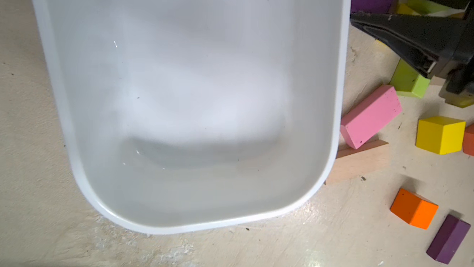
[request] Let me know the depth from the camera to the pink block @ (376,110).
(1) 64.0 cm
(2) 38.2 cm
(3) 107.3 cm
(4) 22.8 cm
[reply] (4)
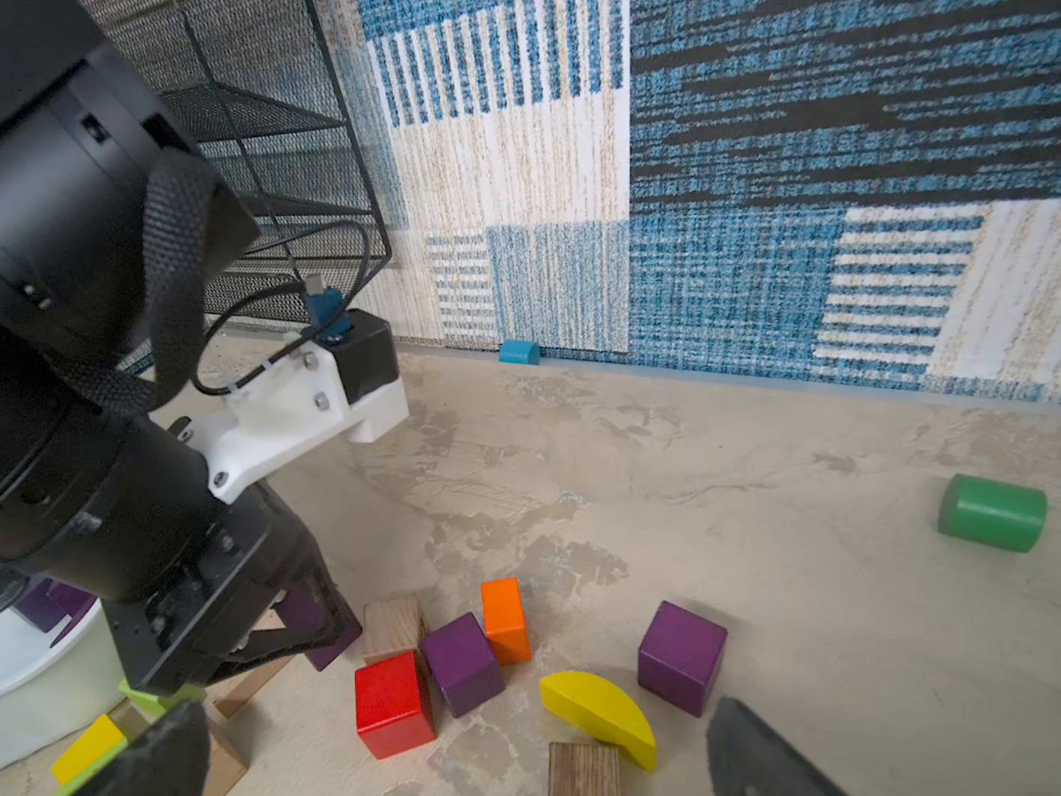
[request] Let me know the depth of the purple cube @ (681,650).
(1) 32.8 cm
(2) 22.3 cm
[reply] (2)
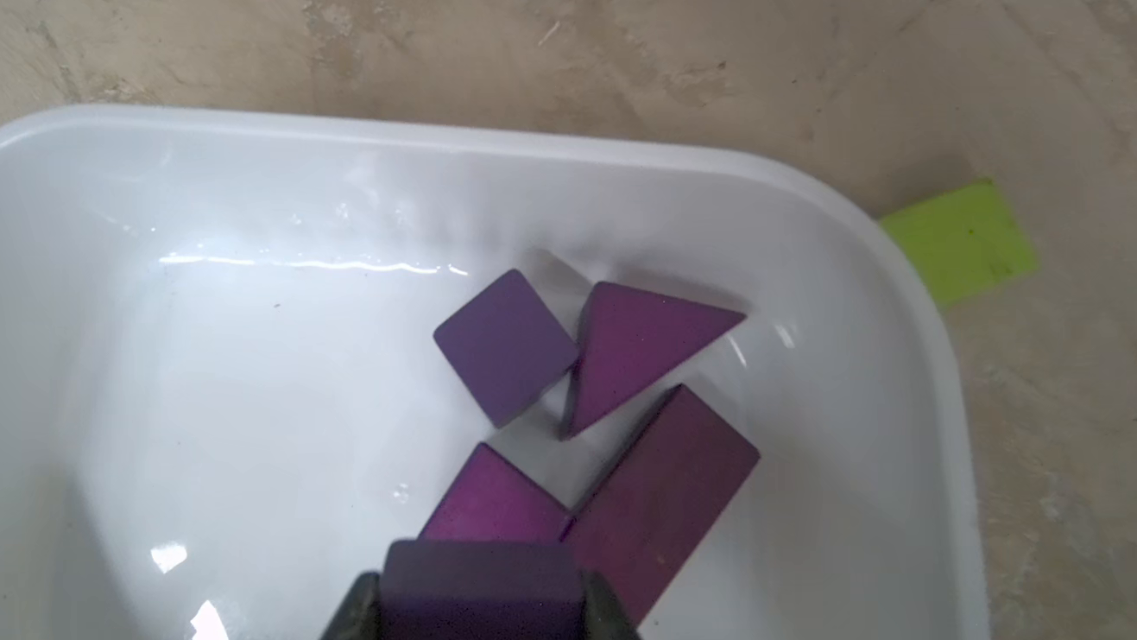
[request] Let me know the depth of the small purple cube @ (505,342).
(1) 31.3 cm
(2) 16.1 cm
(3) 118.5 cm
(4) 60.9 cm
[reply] (2)
